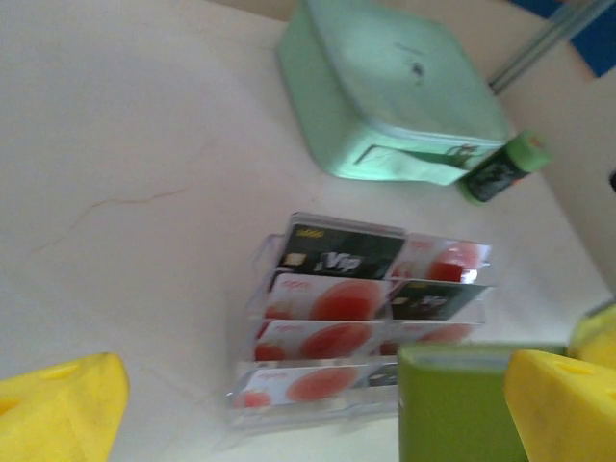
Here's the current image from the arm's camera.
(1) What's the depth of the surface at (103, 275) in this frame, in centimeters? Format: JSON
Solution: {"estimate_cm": 26.8}
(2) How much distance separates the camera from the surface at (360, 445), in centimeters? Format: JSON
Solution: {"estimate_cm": 29.6}
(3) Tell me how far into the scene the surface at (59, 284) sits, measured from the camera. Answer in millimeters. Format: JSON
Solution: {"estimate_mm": 253}
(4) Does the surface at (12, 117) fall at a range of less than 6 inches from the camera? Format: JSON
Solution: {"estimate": false}
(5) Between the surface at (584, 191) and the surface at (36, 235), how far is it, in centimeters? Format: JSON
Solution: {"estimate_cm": 82.4}
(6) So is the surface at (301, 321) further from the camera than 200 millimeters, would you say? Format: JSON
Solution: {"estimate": true}
